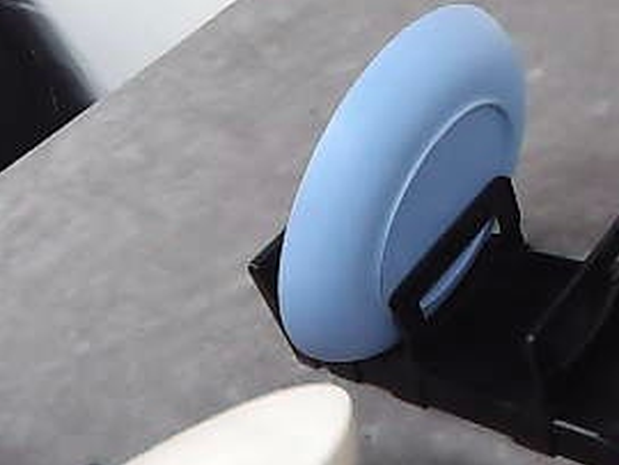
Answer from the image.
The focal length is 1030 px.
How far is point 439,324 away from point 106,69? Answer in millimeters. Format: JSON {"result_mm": 1332}
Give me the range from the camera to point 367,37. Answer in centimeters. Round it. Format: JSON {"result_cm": 92}
